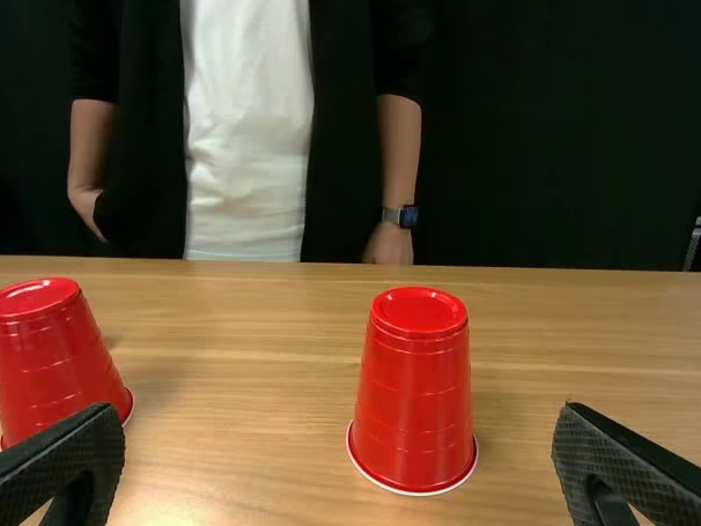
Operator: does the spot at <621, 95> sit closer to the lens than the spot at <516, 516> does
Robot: no
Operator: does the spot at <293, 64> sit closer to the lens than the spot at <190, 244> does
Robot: yes
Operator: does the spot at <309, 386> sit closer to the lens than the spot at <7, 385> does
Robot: no
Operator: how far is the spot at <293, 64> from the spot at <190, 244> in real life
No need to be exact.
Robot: approx. 0.31 metres
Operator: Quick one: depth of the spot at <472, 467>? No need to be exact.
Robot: approx. 0.32 metres
